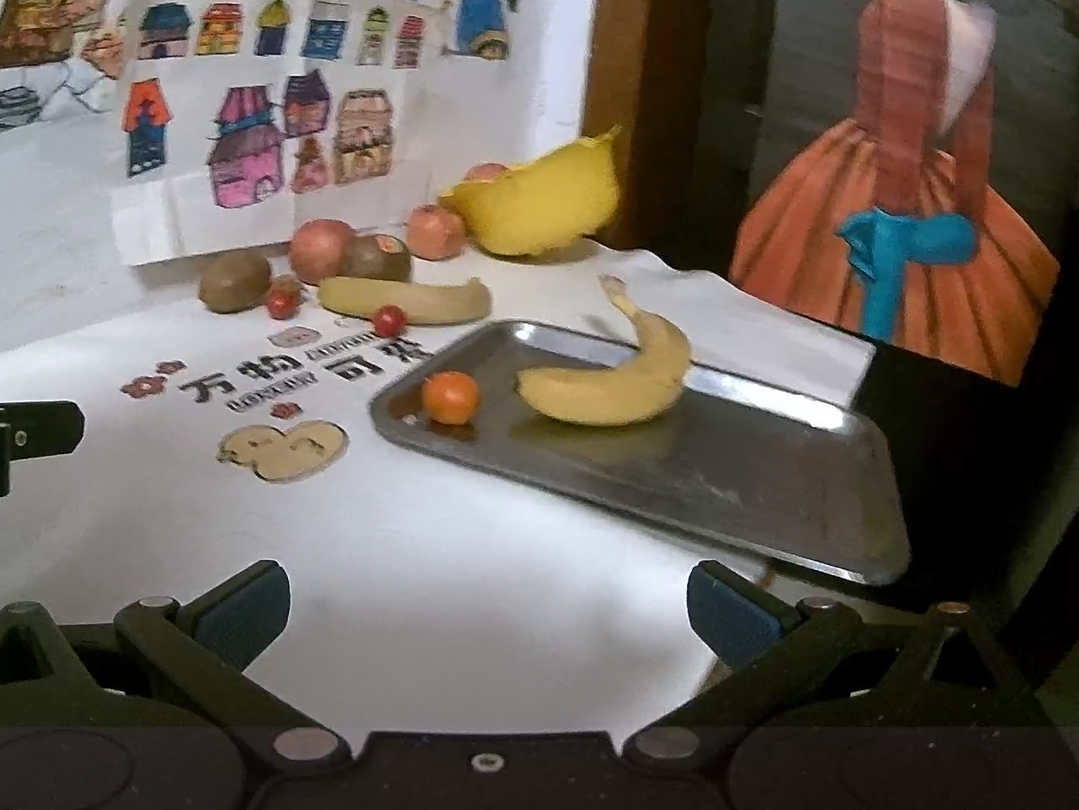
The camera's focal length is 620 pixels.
Which way, left or right, should the metal tray at column 770, row 485 be dragged across the image to reach the small orange at column 450, row 397? Answer: left
The curved banana doesn't move. Which way, right or left, does the cherry tomato at column 389, row 320 need to travel in the image to reach it? Answer: right
to bring the smaller apple at column 436, row 230 to the curved banana, closer to camera or farther from camera? Answer: closer
is the smaller apple at column 436, row 230 farther from the camera than the small orange at column 450, row 397 or closer? one word please Answer: farther
Considering only width, is the smaller apple at column 436, row 230 too wide to pass between fingers opened to 3 cm? Reply YES or NO. Answer: YES
If a person carried the tipped yellow bowl at column 548, row 205 to the curved banana, would they be moving it farther from the camera or closer to the camera? Answer: closer
Could you work out how the red apple at column 323, row 250 must move to reach the tipped yellow bowl at column 548, row 205, in terms of the camera's left/right, up/down and forward/back? Give it in cm. Answer: right by 20.8, up by 6.7, forward by 7.7
Imagine the robot picked up the darker round fruit at column 380, row 259 and placed it at the small orange at column 450, row 397. Would it have moved the object closer to the camera or farther from the camera? Answer: closer
